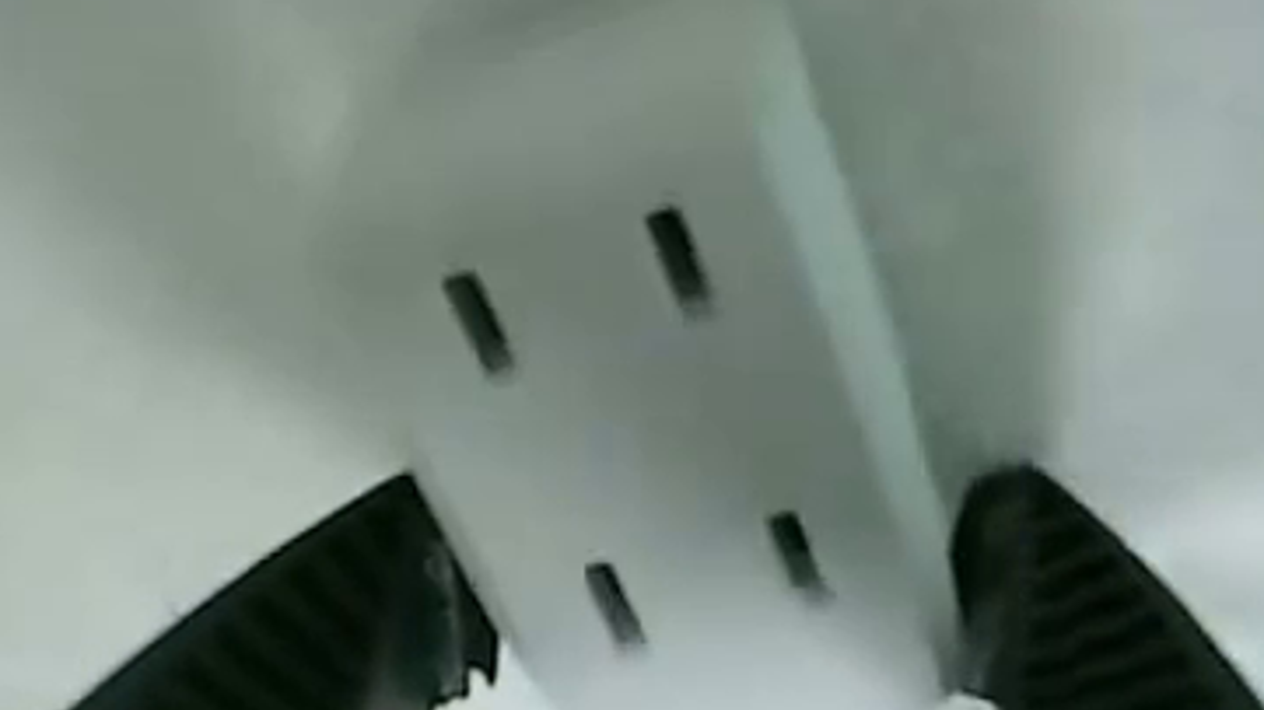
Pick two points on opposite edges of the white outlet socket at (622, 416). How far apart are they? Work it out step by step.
Physical size ≈ 3.4 cm
Opposite edges: (420, 484), (895, 326)
Size in pixels = √((895 − 420)² + (484 − 326)²) = 501 px
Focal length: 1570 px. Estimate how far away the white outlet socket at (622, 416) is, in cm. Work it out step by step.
Depth = focal length × physical size / size in pixels = 1570 × 3.4 / 501 = 10.7 cm
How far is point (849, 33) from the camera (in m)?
0.097
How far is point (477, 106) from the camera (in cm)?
9.9
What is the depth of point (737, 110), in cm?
9.3
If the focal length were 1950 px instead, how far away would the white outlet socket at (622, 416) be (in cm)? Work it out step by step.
Depth = focal length × physical size / size in pixels = 1950 × 3.4 / 501 = 13.2 cm
